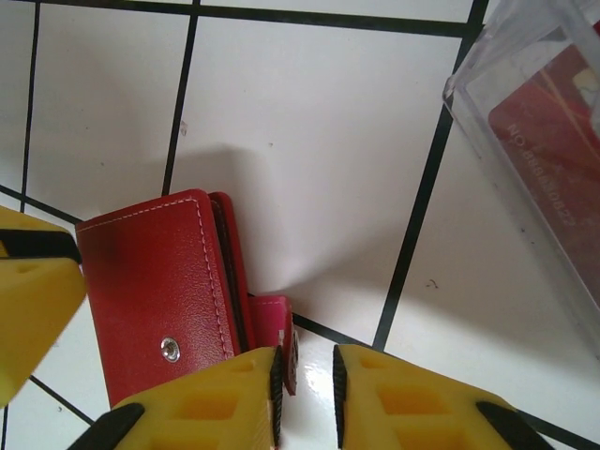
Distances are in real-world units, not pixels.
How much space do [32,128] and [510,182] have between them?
0.717 ft

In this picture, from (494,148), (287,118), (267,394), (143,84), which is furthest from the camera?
(143,84)

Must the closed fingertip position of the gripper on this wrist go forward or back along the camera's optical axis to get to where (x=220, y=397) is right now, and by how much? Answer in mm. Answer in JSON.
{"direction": "back", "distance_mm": 23}

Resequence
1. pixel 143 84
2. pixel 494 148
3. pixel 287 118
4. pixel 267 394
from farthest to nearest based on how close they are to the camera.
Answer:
pixel 143 84 > pixel 287 118 > pixel 494 148 > pixel 267 394

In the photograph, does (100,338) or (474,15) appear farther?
(100,338)

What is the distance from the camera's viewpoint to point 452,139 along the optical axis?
10.5 centimetres

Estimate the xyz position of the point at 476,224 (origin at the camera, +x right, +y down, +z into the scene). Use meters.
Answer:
(0.050, -0.001, 0.105)

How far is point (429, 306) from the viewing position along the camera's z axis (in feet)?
0.368

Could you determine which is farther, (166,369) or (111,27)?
(111,27)

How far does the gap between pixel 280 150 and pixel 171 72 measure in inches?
2.35

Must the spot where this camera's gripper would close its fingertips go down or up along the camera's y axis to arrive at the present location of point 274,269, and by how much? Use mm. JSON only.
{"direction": "up", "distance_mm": 20}

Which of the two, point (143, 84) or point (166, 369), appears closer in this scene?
point (166, 369)

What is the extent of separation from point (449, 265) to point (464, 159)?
0.031 meters

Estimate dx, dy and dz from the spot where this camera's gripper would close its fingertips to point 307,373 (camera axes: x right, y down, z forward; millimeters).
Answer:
(1, 17, 39)

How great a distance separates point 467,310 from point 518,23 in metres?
0.079

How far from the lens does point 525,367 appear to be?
0.336 ft

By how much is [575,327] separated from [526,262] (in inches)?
0.81

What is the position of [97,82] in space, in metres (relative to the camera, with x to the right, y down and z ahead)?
(-0.091, -0.066, 0.166)

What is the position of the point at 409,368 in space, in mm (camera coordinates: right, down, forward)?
(22, 29, 75)

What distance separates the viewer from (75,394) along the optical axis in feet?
0.634

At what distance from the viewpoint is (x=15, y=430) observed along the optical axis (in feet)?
0.728

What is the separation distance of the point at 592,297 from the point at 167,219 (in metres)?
0.123

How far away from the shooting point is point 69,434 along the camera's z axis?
0.651ft

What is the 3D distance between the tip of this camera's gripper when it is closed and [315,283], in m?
0.038

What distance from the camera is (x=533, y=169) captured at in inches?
3.45

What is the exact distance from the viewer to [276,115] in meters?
0.129

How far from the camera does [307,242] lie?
0.128 m
